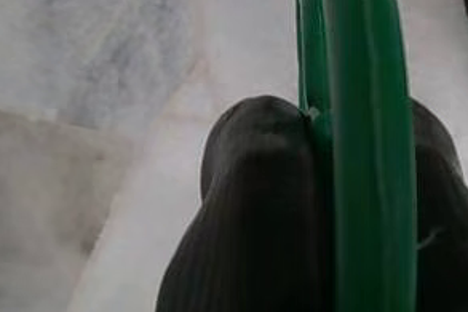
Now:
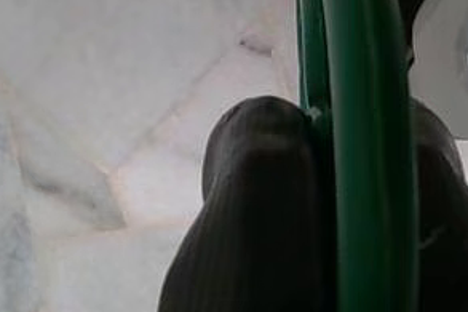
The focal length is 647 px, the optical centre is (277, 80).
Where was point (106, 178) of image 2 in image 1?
out of view
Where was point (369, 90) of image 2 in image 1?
on the gripper
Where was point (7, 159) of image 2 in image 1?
out of view
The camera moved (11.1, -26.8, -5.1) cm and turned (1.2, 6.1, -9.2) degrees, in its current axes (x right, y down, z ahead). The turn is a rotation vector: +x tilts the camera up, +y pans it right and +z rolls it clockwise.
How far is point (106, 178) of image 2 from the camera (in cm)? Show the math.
Match in image 1: out of view, so can't triangulate
Estimated depth ≈ 65.2 cm
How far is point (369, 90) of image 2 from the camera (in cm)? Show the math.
Match in image 1: it moves with the camera, so can't triangulate
Estimated depth ≈ 6.2 cm
